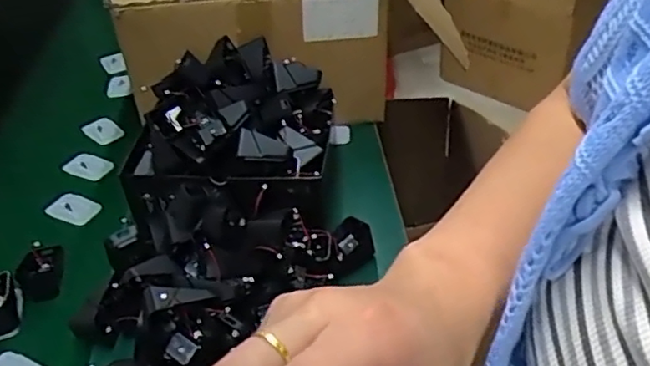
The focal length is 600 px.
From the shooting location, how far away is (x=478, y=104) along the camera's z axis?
2719 millimetres

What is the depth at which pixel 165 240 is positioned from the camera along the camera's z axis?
691 mm

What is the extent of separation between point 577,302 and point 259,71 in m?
0.624

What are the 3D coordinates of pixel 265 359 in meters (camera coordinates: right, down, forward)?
(-0.019, 0.055, 0.186)

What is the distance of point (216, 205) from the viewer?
2.046 ft

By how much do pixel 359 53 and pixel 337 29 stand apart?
0.103 metres

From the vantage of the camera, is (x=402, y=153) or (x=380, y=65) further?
(x=402, y=153)

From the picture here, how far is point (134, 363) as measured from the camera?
1.813 ft

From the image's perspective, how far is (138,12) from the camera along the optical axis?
29.84 inches

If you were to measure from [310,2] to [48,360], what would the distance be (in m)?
0.514

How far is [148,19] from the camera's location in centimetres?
76.9

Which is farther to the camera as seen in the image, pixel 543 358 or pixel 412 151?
pixel 412 151

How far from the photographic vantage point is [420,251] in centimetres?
26.4

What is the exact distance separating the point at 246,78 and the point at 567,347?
62.4cm

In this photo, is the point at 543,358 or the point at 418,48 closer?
the point at 543,358

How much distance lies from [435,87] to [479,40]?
1.756ft

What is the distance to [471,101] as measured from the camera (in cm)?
277.0

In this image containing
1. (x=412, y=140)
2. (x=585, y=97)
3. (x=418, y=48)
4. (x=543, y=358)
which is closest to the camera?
(x=543, y=358)

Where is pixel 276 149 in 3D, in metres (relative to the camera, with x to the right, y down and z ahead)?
(-0.055, -0.037, 0.676)

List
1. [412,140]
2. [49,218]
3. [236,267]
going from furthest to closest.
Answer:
1. [412,140]
2. [49,218]
3. [236,267]

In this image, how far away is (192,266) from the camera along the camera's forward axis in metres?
0.669

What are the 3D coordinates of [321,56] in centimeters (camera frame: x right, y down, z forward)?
(-0.5, -18.3, 86.4)

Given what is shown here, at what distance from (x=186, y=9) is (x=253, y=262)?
1.177ft
